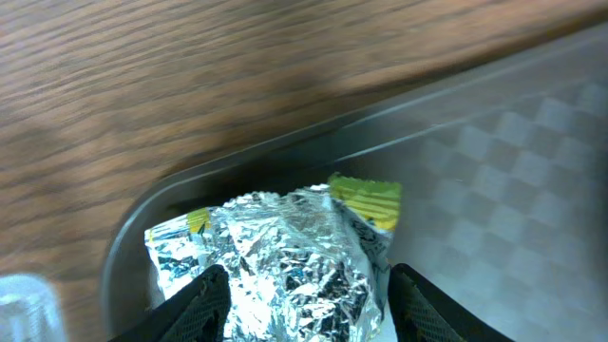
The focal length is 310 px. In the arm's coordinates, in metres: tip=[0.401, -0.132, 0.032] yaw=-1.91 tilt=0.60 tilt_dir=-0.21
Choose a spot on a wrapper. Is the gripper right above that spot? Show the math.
Wrapper: at (296, 243)
Going straight down, the gripper lands at: (303, 280)
Gap right in the picture ≈ -0.002 m
Gap up in the picture ≈ 0.011 m
Picture right, in the arm's axes = (cos(yaw), sin(yaw)) = (cos(-1.91), sin(-1.91)) = (-0.333, -0.943)
Picture up, in the arm's axes = (-sin(yaw), cos(yaw)) = (0.943, -0.333)
Move = gap right × picture right + gap up × picture up = -0.002 × (-0.333, -0.943) + 0.011 × (0.943, -0.333) = (0.011, -0.002) m
Target = tip + move = (0.401, -0.132) + (0.011, -0.002) = (0.412, -0.134) m
Distance to move = √(0.011² + (-0.002)²) = 0.011 m
Lined up (within 0.02 m)? 0.011 < 0.02, so yes
